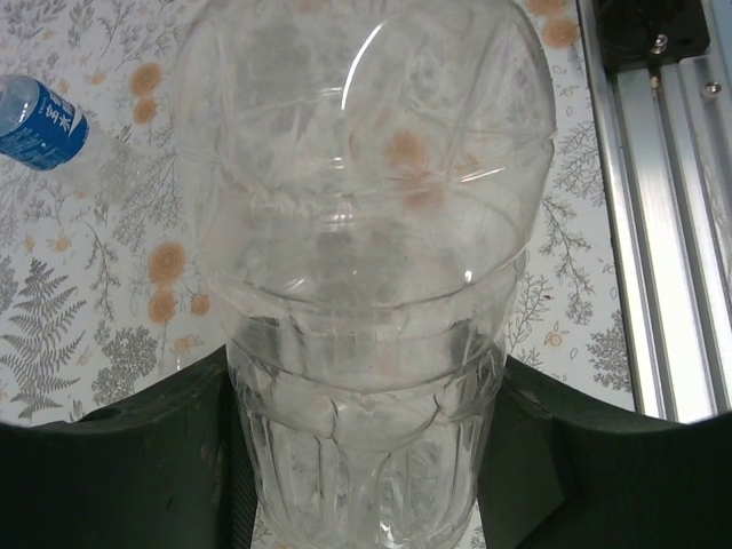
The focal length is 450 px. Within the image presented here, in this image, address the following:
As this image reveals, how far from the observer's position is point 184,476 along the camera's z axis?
0.078m

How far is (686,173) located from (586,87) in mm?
100

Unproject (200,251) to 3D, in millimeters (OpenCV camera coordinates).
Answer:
(-145, -22, 402)

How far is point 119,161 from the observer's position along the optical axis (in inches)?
17.24

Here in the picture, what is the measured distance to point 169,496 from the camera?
0.073 m

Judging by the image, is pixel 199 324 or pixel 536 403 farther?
pixel 199 324

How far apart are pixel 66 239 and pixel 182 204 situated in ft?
0.443

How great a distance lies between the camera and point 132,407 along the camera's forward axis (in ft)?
0.262

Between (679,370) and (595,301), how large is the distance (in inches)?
2.60

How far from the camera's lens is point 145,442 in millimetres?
65

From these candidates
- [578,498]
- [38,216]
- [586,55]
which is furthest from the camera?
[38,216]

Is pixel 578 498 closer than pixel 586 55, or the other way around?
pixel 578 498

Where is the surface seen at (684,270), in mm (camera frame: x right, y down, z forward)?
(221, -3, 303)

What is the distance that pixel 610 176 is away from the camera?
1.085 feet

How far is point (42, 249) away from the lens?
455 millimetres

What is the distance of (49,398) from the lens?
1.336 ft

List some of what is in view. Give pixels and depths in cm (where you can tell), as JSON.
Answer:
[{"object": "brushed silver metal rail", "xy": [669, 229], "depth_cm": 31.2}, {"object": "matt floral-printed table", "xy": [69, 344], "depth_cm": 41.7}, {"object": "unlabelled bottle", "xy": [366, 229]}]

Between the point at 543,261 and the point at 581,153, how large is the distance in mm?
90
